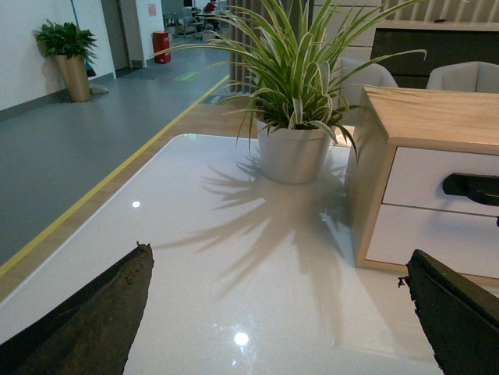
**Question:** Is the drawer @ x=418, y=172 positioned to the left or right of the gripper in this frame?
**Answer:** Easy: right.

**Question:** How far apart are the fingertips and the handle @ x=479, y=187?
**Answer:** Distance is 34.2 cm.

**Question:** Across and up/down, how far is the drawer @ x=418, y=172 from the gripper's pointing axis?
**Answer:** The sideways and vertical offset from the gripper's axis to the drawer @ x=418, y=172 is 19.0 cm to the right and 9.2 cm down.

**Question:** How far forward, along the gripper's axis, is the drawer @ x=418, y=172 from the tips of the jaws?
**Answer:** The drawer @ x=418, y=172 is 24.9 cm ahead.

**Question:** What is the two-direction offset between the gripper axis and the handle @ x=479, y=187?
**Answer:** Shift 24.5 cm to the right and 9.6 cm down.

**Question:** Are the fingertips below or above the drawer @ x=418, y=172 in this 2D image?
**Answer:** The fingertips appear below the drawer @ x=418, y=172 in the 2D image.

